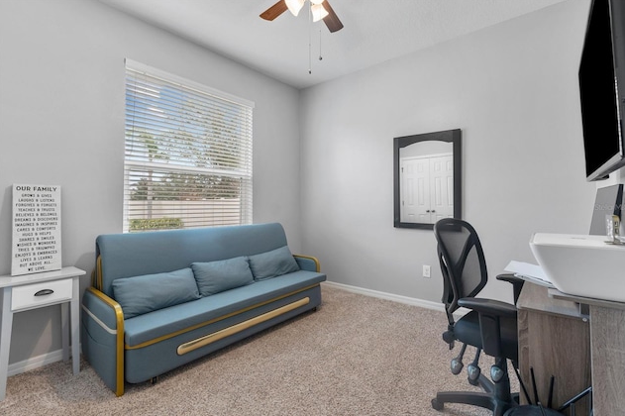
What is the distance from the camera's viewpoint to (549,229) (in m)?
2.46

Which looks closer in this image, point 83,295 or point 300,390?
point 300,390

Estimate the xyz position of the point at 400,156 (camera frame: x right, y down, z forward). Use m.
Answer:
(0.99, -0.57, 3.30)

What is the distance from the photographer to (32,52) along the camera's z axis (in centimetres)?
207

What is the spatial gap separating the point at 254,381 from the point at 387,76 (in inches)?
130

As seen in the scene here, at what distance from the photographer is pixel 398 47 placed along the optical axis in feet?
10.1

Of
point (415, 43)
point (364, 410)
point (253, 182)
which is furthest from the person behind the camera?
point (253, 182)

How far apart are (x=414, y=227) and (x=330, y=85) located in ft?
7.12

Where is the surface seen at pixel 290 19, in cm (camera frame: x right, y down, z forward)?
(-19, -168, 261)

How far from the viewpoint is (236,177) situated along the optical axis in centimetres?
347

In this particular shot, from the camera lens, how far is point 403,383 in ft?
6.12

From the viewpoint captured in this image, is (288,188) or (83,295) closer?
(83,295)

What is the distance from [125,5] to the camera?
8.00ft

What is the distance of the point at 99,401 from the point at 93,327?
493mm

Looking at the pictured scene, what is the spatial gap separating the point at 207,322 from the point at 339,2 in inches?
106

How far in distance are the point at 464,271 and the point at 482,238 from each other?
136 centimetres

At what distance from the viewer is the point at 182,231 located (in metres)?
2.69

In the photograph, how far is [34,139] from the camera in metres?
2.07

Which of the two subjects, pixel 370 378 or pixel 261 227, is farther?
pixel 261 227

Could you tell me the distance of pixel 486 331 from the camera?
49.3 inches

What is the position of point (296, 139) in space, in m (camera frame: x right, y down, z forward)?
(-0.23, -0.99, 4.24)

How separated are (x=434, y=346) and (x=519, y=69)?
2.48 meters

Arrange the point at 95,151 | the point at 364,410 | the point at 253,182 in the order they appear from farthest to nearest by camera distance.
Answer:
the point at 253,182 → the point at 95,151 → the point at 364,410
